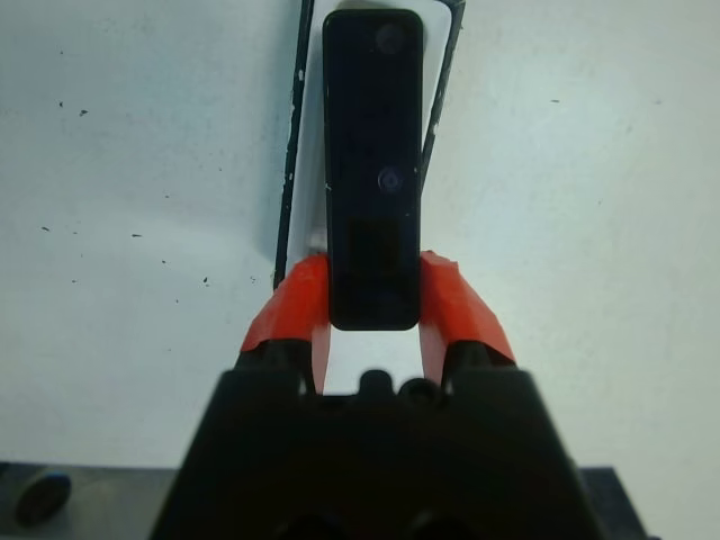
foreground pick, the spot at pixel column 118, row 304 vs the spot at pixel column 533, row 354:
the spot at pixel column 118, row 304
foreground pick, the spot at pixel column 628, row 349 vs the spot at pixel column 478, row 99:
the spot at pixel column 478, row 99
foreground pick, the spot at pixel column 345, row 311 vs the spot at pixel column 128, row 320:
the spot at pixel column 345, row 311
distance camera to the spot at pixel column 494, row 207:
6 inches
spatial distance the spot at pixel column 494, row 207 to the spot at pixel column 118, row 304:
7 inches
